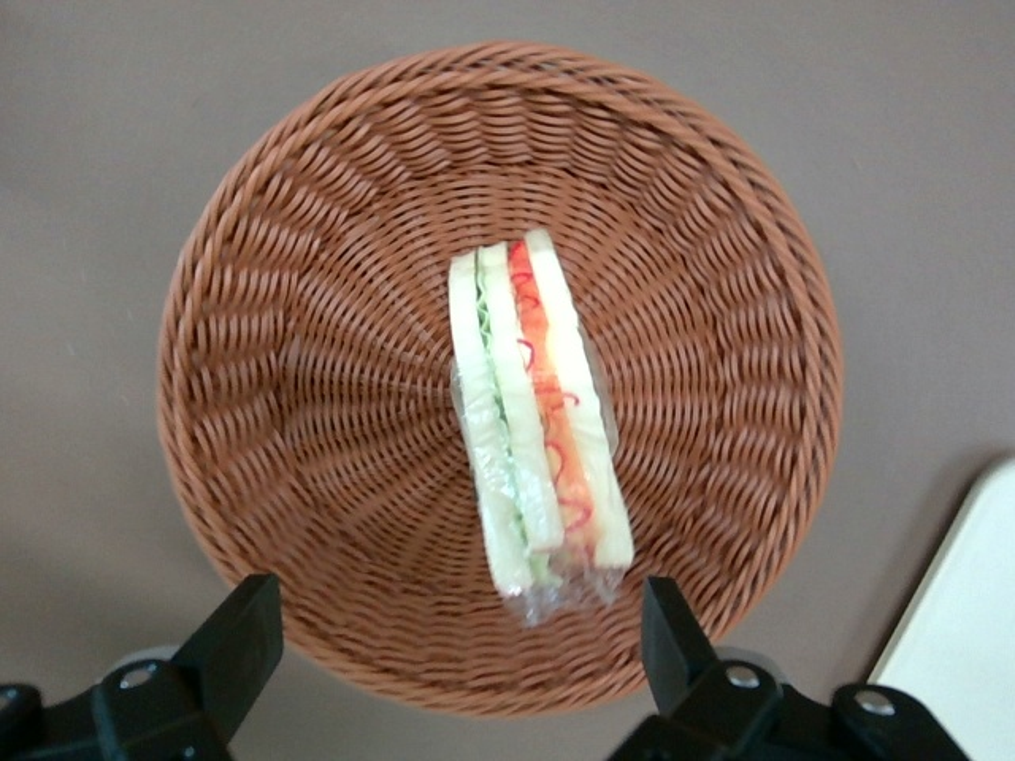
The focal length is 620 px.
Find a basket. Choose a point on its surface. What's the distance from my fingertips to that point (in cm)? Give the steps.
Where the fingertips would meet: pixel (466, 585), depth ≈ 16.3 cm
Basket: pixel (311, 439), depth ≈ 31.0 cm
Forward = object depth - fingertip depth = 31.0 - 16.3 = 14.7 cm
Right of the fingertips ≈ -8.9 cm
Down from the fingertips ≈ -2.7 cm
Total distance = sqrt(forward^2 + right^2 + down^2) = sqrt(14.7^2 + (-8.9)^2 + (-2.7)^2) = 17.4 cm
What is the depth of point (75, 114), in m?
0.294
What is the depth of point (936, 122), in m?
0.298
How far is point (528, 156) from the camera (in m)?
0.282
